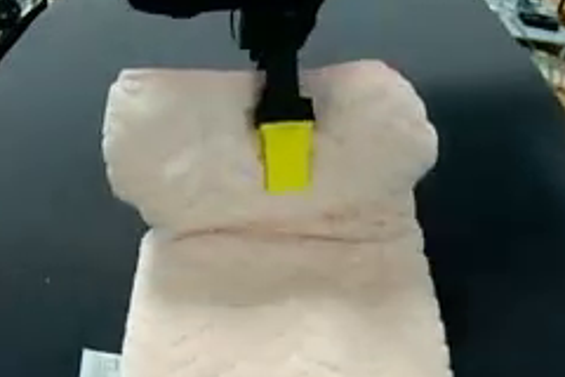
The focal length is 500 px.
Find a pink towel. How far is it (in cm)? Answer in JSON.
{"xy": [288, 373], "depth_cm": 24.3}
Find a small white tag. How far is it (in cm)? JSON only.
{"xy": [100, 366], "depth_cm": 26.0}
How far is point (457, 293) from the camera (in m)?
0.331
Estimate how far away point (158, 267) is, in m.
0.278
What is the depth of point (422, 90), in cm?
48.3
